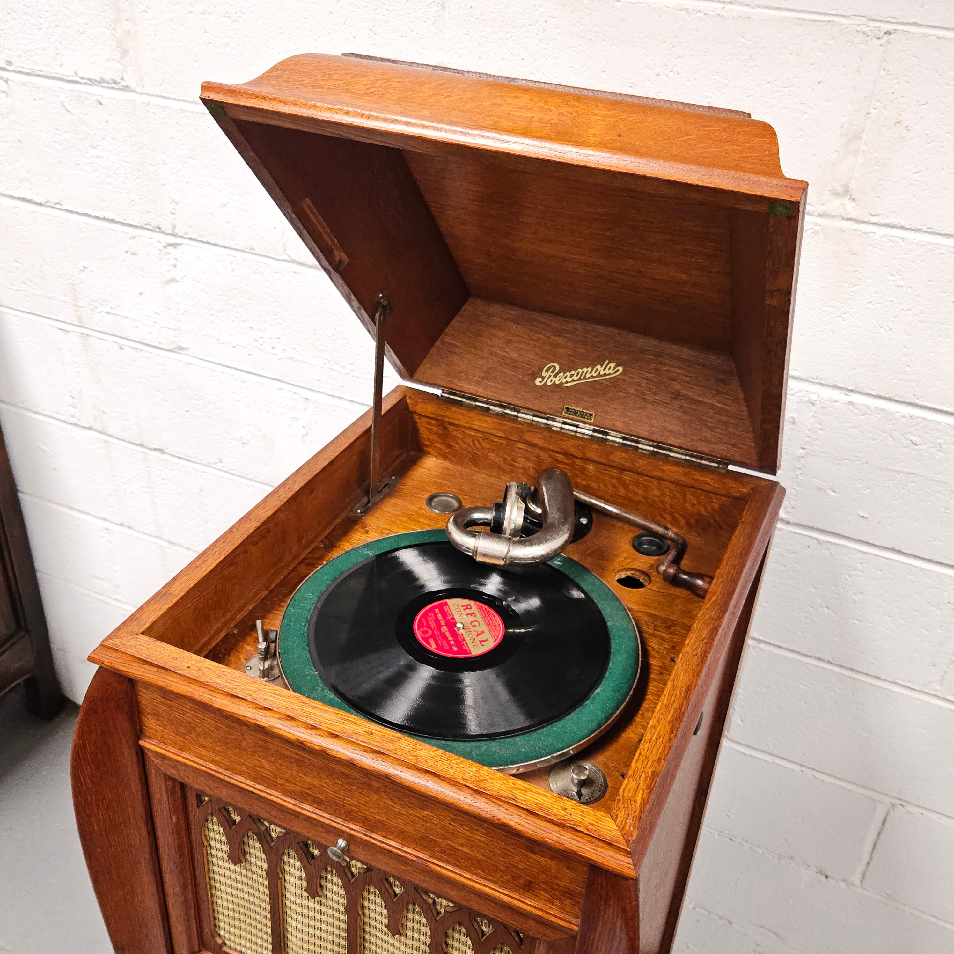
the green felt turntable mat depth = 1.06 meters
range delta the spot at pixel (42, 173) minus the brass piano hinge at (584, 431) = 0.34 meters
Euclidean distance the brass piano hinge at (584, 431) to the green felt turntable mat at (476, 748) = 0.39 meters
the hinged wooden lid depth estimate = 1.26 meters
depth at the winding crank handle = 1.28 meters
depth at the spot at pixel (76, 99) = 1.61 meters
